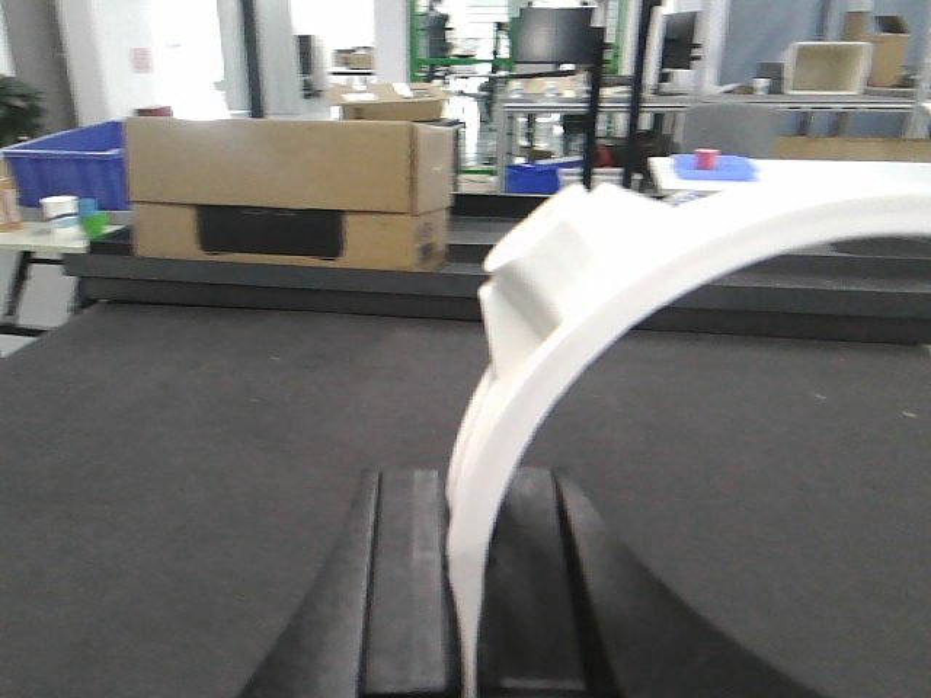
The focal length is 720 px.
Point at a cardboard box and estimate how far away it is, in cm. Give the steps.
Location: (373, 240)
Edge pixels: (134, 233), (445, 239)
Size in pixels = sqrt((445 - 134)^2 + (239 - 233)^2) = 311 px
True size: about 49.1 cm
Depth = focal length * true size / size in pixels = 720 * 49.1 / 311 = 113.7 cm
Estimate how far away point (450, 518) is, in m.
0.09
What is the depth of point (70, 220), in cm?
170.6
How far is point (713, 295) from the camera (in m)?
0.99
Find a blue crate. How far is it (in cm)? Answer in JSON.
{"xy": [79, 160], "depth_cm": 173.7}
